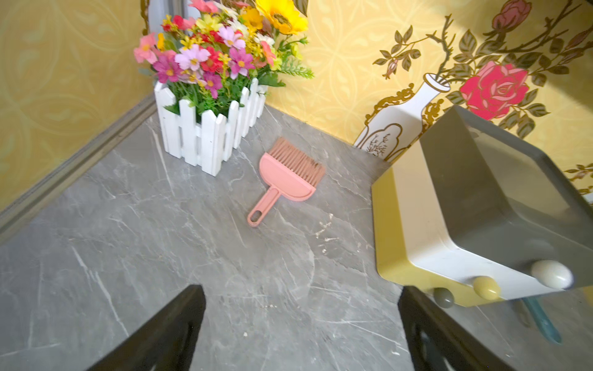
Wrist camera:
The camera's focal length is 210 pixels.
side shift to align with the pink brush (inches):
0.5 left
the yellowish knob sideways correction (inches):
9.9 right
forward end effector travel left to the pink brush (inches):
12.0
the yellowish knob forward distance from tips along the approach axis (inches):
4.8
